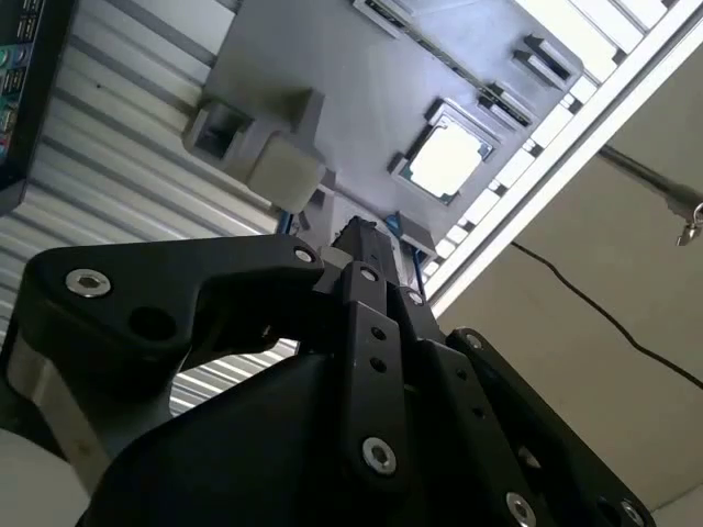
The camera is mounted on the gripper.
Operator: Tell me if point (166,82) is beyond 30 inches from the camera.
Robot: no
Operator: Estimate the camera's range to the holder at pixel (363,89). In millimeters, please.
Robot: Roughly 304 millimeters.
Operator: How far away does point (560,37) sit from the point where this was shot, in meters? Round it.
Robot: Somewhere near 0.29 meters.
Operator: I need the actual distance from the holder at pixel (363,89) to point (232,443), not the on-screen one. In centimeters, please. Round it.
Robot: Straight line: 28 centimeters.
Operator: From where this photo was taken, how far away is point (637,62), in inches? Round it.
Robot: Point (637,62) sits about 12 inches away.
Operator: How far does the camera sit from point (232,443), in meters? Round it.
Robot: 0.06 meters from the camera.
